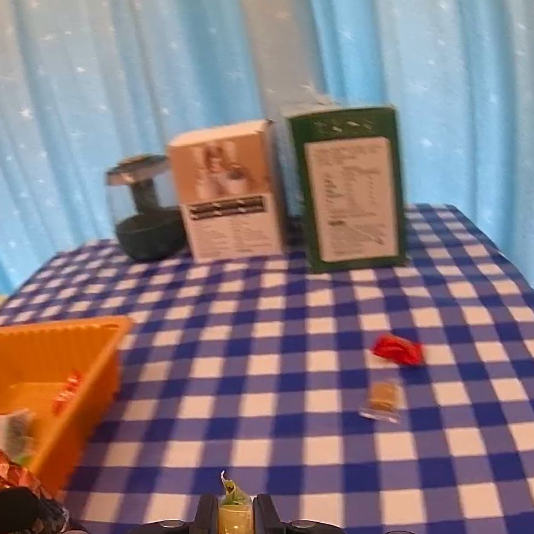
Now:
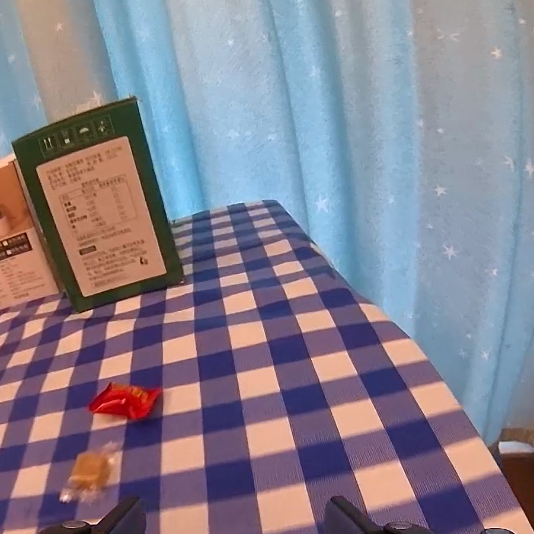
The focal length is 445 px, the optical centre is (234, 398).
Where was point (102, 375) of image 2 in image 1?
[363, 327]
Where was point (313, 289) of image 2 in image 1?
[516, 290]
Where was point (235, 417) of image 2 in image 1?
[482, 373]
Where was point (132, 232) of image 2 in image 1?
[376, 216]
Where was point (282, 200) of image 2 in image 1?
[460, 207]
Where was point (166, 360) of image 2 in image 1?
[418, 324]
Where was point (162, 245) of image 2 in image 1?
[397, 232]
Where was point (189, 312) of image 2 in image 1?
[422, 289]
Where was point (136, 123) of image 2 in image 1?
[393, 128]
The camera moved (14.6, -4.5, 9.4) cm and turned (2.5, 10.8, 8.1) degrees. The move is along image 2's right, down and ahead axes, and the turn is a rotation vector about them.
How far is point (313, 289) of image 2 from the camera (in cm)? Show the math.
Match in image 1: (516, 290)
Lens distortion: too large to triangulate
Depth ≈ 38.5 cm
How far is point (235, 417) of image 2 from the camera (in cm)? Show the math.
Match in image 1: (482, 373)
Lens distortion: too large to triangulate
Depth ≈ 29.2 cm
